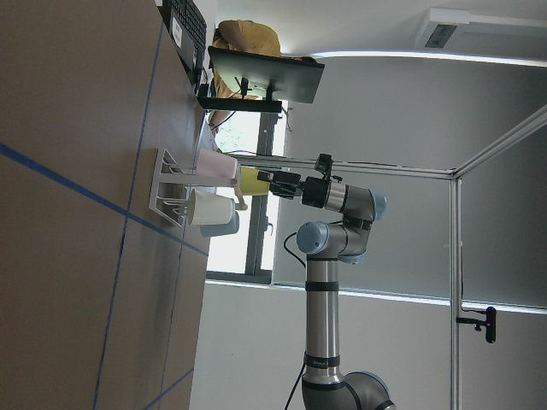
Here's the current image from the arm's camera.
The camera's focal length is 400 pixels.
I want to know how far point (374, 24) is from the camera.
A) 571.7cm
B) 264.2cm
B
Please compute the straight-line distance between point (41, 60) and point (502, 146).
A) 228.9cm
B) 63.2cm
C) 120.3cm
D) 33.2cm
C
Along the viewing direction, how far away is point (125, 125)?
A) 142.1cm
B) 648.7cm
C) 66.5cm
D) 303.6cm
C
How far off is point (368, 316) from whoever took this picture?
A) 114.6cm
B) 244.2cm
B
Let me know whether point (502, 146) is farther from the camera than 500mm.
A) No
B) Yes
B
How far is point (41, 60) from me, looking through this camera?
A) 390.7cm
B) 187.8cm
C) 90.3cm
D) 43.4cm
D
